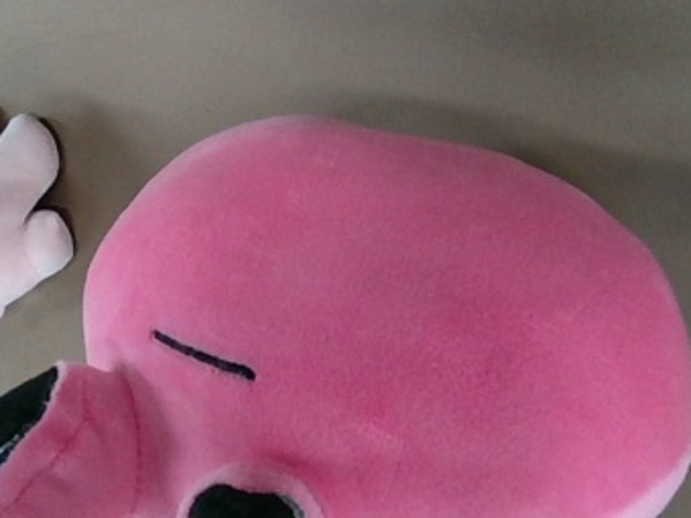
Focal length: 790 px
Let me know the depth of the spot at pixel column 190, row 159. Use inches. Just the number.
Answer:
8.7
Please tell me whether the spot at pixel column 324, row 454 or the spot at pixel column 602, row 49 is farther from the camera.
Answer:
spot at pixel column 602, row 49
Would the spot at pixel column 147, row 175 be more than 30in from the camera in this shot? Yes or no?
Answer:
no
how far past the spot at pixel column 257, row 413 is the spot at pixel column 661, row 72, depth-wise
Use inches. Just the number.
Answer:
5.1
